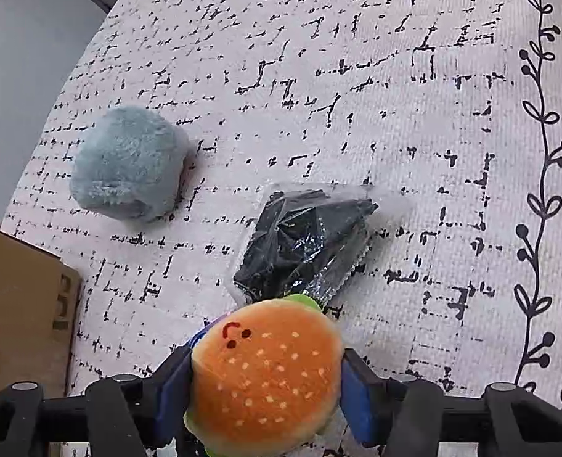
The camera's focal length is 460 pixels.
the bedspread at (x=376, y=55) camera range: 10.6 in
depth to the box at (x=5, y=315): 12.0 in
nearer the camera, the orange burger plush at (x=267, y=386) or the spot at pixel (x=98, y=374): the orange burger plush at (x=267, y=386)
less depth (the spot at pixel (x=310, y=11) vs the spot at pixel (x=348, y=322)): the spot at pixel (x=348, y=322)
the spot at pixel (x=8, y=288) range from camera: 12.4 in
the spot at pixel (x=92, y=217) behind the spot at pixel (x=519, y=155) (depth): 8.4 in
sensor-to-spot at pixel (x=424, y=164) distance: 8.8 in
